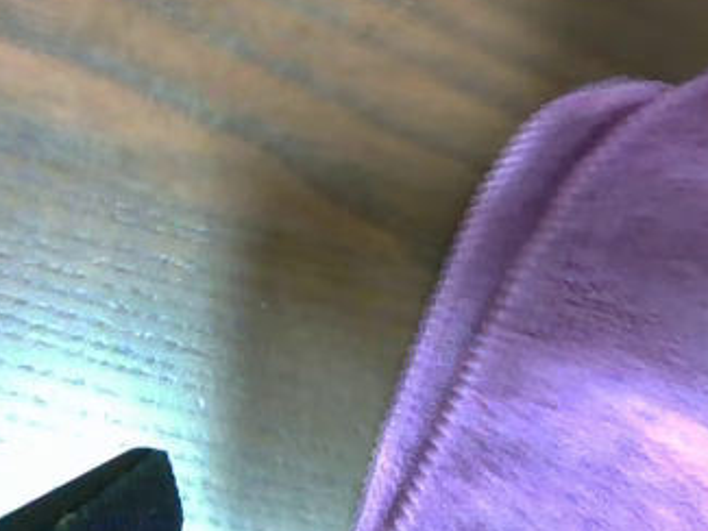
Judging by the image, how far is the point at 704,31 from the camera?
14.8cm

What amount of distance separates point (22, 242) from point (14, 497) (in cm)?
4.8

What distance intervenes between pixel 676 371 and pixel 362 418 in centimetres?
7.0

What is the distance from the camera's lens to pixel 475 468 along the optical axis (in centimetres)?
15.0

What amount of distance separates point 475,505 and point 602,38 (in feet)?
0.347

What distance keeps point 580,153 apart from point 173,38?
0.282 feet

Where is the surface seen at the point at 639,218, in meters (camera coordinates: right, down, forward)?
(0.063, -0.010, 0.148)

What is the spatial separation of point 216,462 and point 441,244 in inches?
2.44

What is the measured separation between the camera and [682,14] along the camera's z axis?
0.486ft

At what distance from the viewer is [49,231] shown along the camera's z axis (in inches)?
5.75

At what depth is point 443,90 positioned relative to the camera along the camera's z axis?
147 mm

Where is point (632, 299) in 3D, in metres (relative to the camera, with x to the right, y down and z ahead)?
(0.062, 0.008, 0.149)

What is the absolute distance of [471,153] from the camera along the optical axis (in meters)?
0.148

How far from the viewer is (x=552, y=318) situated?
0.149 meters

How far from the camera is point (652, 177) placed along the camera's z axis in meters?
0.148

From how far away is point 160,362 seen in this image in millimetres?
148

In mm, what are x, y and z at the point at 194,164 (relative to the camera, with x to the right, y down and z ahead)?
(-30, -20, 146)
